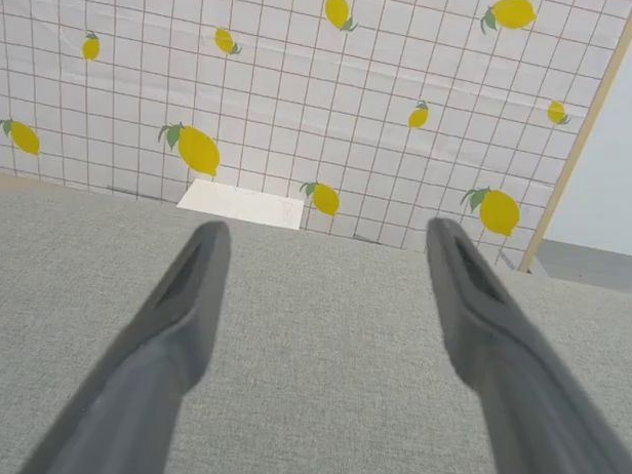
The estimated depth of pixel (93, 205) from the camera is 18 in.
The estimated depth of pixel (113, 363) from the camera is 3 in.
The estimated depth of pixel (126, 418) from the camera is 3 in.
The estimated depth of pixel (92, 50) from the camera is 34 in.
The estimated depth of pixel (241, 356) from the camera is 12 in.
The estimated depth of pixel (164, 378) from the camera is 3 in.
